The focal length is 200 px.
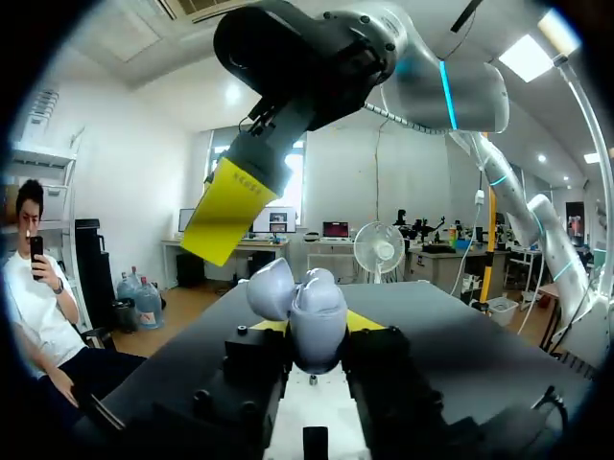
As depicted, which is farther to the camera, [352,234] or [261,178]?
[352,234]

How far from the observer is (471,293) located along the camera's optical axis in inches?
53.30

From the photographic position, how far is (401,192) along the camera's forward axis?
273.9cm

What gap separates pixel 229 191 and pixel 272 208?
2541 millimetres

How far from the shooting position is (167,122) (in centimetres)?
192.2

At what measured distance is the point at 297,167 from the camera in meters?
2.862

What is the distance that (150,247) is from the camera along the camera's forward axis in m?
1.910

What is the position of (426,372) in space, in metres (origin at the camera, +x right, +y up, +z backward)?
(0.160, -0.199, -0.209)

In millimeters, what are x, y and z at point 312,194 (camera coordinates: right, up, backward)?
(-54, 578, -2844)

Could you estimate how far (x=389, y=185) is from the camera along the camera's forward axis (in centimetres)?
274.9

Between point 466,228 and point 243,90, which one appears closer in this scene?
point 243,90

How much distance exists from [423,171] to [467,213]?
3.396 ft

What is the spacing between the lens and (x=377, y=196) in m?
2.795

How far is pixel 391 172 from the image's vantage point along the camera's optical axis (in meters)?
2.735

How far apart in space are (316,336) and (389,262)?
3.989 ft

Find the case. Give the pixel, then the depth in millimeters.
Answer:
[317, 321], 68 millimeters

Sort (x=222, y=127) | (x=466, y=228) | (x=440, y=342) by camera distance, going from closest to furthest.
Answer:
(x=440, y=342) → (x=466, y=228) → (x=222, y=127)

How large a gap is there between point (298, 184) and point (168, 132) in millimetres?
2142
